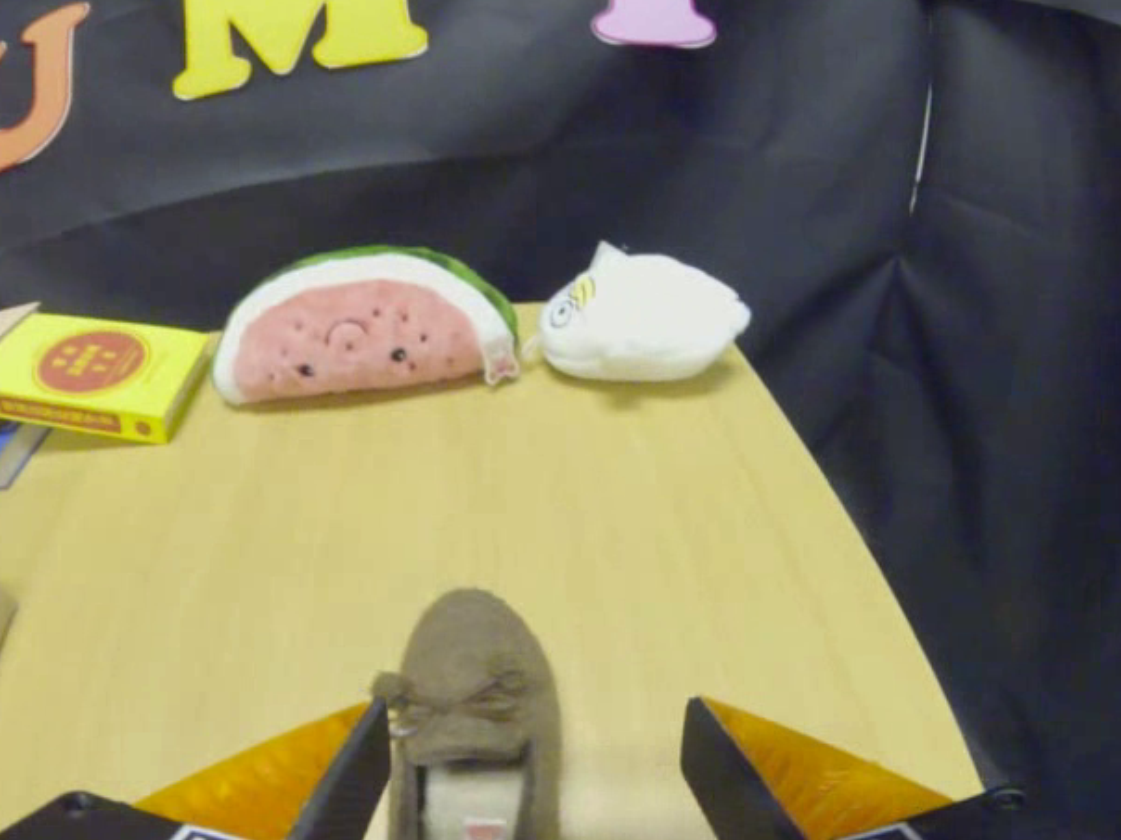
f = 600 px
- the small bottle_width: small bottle not found
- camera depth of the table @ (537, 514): 45cm
